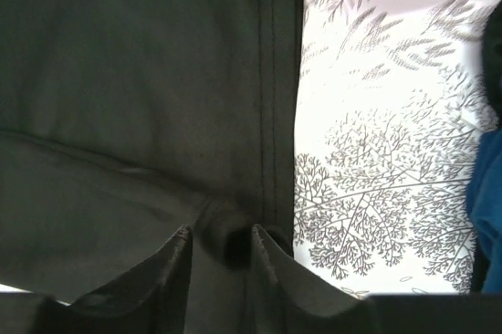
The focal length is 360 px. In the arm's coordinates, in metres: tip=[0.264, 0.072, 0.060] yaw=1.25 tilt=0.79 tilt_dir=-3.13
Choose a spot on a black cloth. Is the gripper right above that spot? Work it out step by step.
Black cloth: pixel (115, 101)
Spot straight below the gripper: (246, 214)
Offset right in the image ≈ -0.082 m
Offset up in the image ≈ 0.061 m
Image right, in the arm's axes = (cos(yaw), sin(yaw)) = (cos(1.25), sin(1.25)) = (0.315, 0.949)
Image up, in the arm's axes = (-sin(yaw), cos(yaw)) = (-0.949, 0.315)
Move = offset right × image right + offset up × image up = -0.082 × (0.315, 0.949) + 0.061 × (-0.949, 0.315) = (-0.084, -0.059) m
Target = tip + move = (0.264, 0.072) + (-0.084, -0.059) = (0.180, 0.013) m
Length of the move = √((-0.084)² + (-0.059)²) = 0.103 m
Lined up (within 0.02 m)? 0.103 ≥ 0.02, so no
